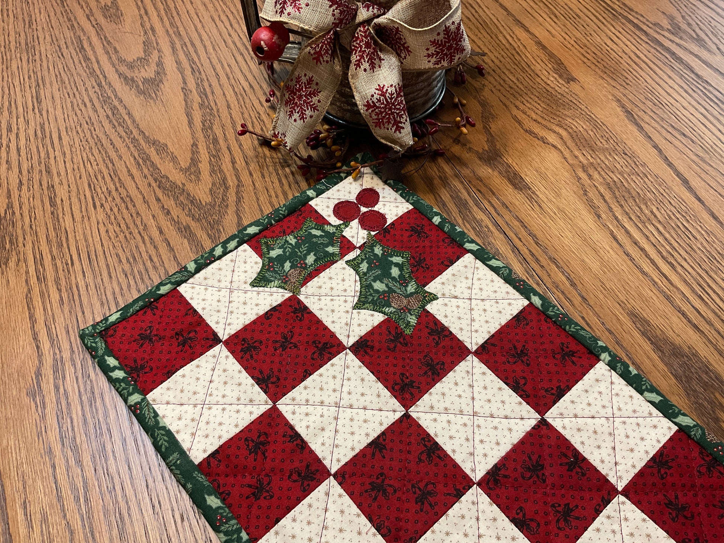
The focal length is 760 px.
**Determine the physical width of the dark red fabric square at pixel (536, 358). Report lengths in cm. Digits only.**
7.0

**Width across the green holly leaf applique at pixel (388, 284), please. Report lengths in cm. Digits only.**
5.1

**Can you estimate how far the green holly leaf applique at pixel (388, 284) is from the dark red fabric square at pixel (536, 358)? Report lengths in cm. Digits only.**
12.0

